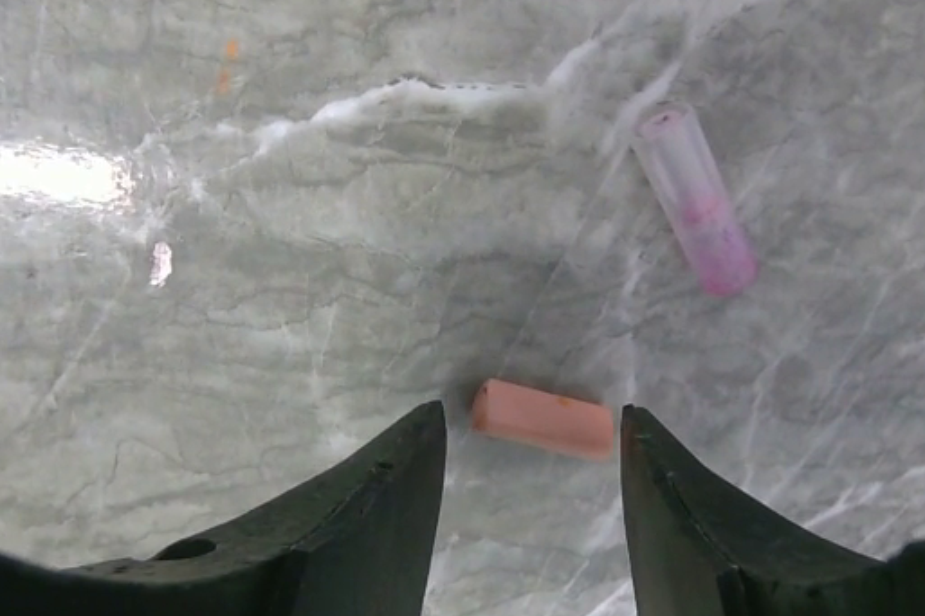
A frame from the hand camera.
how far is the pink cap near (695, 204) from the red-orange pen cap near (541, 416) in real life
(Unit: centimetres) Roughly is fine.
around 6 cm
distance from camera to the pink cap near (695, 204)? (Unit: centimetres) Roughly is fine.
around 13 cm
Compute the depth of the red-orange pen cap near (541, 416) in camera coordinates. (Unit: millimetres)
around 157 mm
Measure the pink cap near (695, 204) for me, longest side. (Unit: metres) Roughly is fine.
around 0.04 m
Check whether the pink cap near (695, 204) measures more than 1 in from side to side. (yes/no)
no
